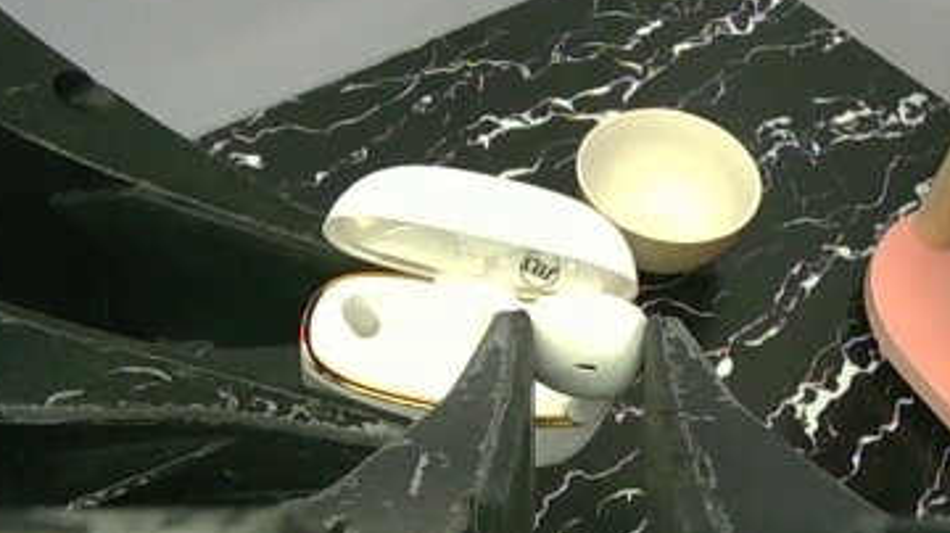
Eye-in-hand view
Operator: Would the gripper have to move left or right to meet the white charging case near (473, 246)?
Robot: left
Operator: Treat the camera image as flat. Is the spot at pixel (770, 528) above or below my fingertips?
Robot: below
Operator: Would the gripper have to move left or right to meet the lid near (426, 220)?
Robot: left
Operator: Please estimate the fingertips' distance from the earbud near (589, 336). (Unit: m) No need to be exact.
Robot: 0.01
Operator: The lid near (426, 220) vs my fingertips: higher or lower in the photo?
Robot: higher
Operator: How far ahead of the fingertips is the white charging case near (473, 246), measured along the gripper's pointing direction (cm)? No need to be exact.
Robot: 2
